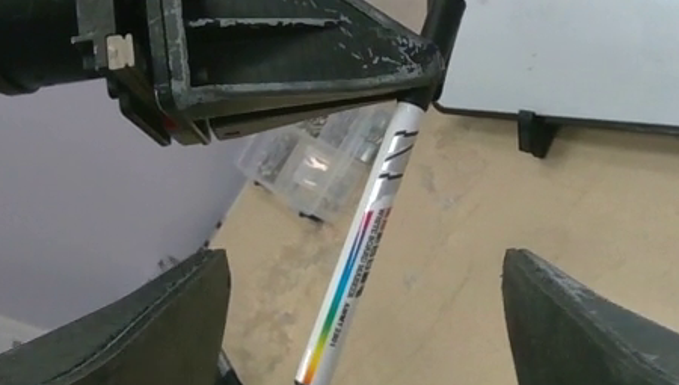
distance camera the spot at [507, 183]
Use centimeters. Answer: Approx. 49.8 cm.
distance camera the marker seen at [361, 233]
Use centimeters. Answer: Approx. 20.4 cm.
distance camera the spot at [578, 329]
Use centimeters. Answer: Approx. 8.6 cm.
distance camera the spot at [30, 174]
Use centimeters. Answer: Approx. 76.1 cm.
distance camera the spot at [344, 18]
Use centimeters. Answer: Approx. 20.4 cm.
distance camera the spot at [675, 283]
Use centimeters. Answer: Approx. 36.9 cm.
